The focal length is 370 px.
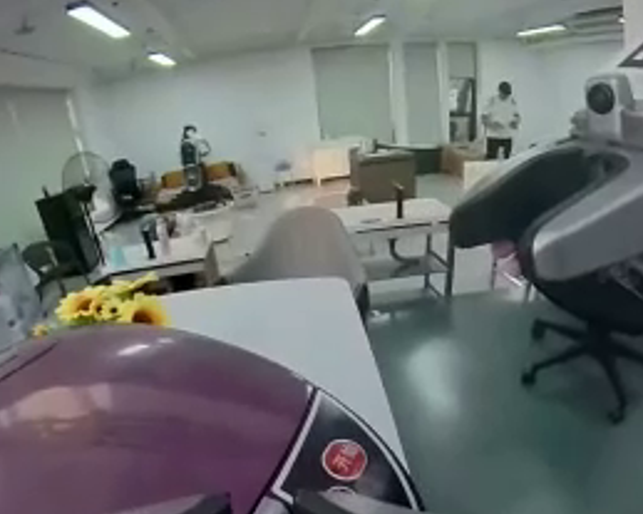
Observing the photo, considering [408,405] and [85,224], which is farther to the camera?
[85,224]

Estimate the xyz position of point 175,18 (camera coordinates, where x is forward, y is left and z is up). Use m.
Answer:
(4.032, 1.657, 2.956)

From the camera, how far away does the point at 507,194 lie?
20.9 centimetres

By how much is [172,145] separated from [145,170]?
621mm

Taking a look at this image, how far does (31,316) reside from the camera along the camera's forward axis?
280.5cm

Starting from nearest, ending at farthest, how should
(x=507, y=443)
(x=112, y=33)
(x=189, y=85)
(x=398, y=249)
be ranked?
(x=507, y=443) → (x=398, y=249) → (x=112, y=33) → (x=189, y=85)

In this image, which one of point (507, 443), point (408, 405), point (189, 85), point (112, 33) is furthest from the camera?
point (189, 85)

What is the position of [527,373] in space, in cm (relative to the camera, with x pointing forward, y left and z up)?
(156.2, -93.8, -49.5)

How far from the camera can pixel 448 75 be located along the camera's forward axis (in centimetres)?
611.9

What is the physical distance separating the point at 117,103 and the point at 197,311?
6.12 m

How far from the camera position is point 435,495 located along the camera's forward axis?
108.9 centimetres

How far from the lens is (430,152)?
645.7 cm

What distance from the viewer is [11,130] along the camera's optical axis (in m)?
3.55

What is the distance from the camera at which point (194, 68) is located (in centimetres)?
548.9

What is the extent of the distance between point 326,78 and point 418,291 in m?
4.58

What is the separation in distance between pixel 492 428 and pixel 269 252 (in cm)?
110.9

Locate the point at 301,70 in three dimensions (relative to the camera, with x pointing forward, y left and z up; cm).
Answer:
(576.6, 25.3, 296.1)

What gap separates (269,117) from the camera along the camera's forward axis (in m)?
5.90

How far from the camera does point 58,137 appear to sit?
181.79 inches

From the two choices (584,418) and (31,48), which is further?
(31,48)

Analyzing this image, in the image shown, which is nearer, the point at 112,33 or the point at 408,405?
the point at 408,405

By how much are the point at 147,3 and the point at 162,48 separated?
1.68 meters

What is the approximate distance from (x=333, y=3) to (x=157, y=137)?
10.893 ft
